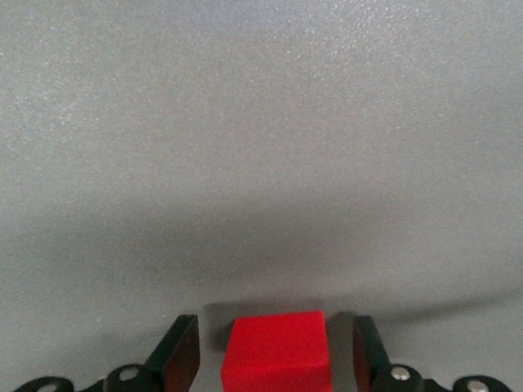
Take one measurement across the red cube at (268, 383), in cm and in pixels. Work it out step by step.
Physical span ≈ 3.4 cm
Opposite edges: (223, 387), (331, 378)
Apparent span = √((331 - 223)² + (387 - 378)²) = 108 px
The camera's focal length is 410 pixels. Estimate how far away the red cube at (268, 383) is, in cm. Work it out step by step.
Depth = focal length × physical span / apparent span = 410 × 3.4 / 108 = 12.9 cm
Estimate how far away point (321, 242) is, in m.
0.16
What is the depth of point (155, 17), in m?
0.14
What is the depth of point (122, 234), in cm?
15.4
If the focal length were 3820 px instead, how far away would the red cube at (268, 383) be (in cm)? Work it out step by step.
Depth = focal length × physical span / apparent span = 3820 × 3.4 / 108 = 120.3 cm
